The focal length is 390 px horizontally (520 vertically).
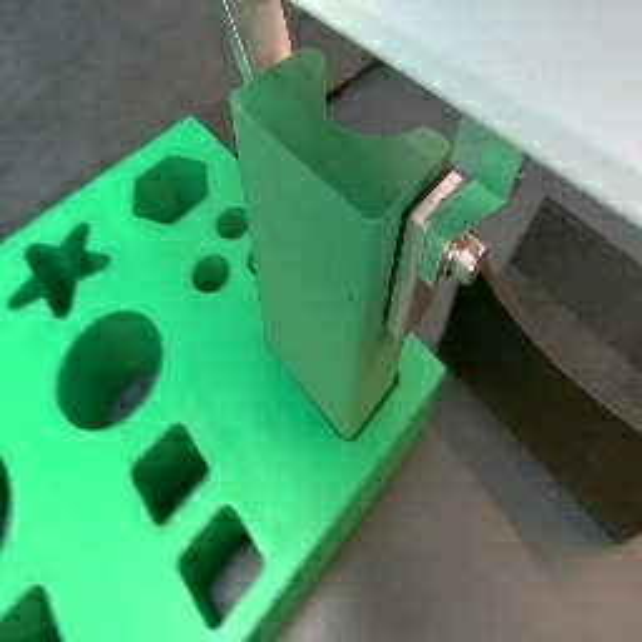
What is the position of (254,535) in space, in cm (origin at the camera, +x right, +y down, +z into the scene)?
(-2.4, 6.5, 16.0)

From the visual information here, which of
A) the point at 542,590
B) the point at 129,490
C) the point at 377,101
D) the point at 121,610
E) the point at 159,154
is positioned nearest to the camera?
the point at 121,610

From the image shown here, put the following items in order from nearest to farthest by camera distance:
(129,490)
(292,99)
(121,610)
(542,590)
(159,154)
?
(292,99) → (121,610) → (129,490) → (542,590) → (159,154)

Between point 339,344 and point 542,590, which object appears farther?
point 542,590

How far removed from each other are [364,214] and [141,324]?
0.16m

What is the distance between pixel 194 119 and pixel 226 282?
0.11 meters

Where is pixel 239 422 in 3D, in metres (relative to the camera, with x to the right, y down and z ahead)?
(-0.034, 0.034, 0.182)

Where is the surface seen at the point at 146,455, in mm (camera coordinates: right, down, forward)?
(-76, 45, 179)

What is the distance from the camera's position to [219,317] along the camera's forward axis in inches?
8.24

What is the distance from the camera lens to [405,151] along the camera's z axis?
0.376 ft

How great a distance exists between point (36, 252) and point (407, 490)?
0.25 meters

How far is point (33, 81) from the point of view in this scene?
0.885 feet

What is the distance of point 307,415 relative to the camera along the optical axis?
183 millimetres

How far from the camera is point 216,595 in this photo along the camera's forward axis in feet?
0.64

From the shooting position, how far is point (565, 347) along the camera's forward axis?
243 millimetres

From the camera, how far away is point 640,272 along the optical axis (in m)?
0.23

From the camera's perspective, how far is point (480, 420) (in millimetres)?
232

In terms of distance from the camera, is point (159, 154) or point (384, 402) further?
point (159, 154)

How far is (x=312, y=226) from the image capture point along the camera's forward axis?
4.87 inches

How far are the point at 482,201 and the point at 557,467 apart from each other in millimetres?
162

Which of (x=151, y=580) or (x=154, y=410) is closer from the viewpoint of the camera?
(x=151, y=580)

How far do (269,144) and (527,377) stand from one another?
15.9 cm

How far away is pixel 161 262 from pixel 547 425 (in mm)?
222
